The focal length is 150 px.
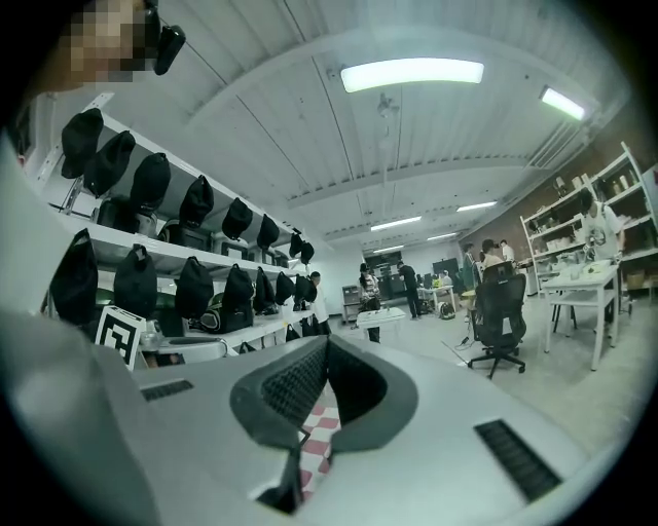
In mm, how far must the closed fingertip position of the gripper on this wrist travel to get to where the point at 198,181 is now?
863

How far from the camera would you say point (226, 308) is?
69.2 cm

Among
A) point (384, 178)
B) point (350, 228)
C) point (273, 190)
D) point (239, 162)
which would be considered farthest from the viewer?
point (350, 228)

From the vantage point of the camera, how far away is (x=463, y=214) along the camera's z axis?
3684mm

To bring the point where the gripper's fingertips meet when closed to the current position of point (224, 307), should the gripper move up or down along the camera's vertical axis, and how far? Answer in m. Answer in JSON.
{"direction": "down", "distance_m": 0.187}

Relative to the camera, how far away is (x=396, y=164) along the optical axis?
205.8 centimetres

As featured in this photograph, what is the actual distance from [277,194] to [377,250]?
125.03 inches

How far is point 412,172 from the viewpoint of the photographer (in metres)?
2.070

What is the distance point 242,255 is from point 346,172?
1.954 meters

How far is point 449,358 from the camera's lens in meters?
1.553

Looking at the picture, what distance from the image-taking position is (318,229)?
4.151 m

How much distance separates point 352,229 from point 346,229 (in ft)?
0.467

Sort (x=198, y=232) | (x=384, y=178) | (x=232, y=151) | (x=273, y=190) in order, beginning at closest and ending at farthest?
(x=198, y=232)
(x=232, y=151)
(x=384, y=178)
(x=273, y=190)

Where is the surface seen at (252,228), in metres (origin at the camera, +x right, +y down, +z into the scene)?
(-0.660, -0.278, 1.247)

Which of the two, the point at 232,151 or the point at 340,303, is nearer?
the point at 232,151

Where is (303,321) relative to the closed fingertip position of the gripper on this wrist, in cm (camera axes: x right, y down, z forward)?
(-22.6, 50.9, 127.0)

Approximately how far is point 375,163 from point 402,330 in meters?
3.416

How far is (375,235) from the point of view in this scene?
432.1 cm

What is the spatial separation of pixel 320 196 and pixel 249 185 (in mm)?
1136

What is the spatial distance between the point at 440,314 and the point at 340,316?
9.141 feet

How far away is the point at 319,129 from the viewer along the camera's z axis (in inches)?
55.80

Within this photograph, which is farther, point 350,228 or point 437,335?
point 350,228

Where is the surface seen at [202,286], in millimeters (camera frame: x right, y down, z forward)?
(-482, 97, 490)

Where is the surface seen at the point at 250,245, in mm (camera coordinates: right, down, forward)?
(-620, -124, 1146)

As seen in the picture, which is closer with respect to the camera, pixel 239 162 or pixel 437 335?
pixel 239 162

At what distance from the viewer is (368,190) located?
2.682 m

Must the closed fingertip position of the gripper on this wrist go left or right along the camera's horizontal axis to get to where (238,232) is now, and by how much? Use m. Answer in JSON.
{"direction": "left", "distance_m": 0.517}
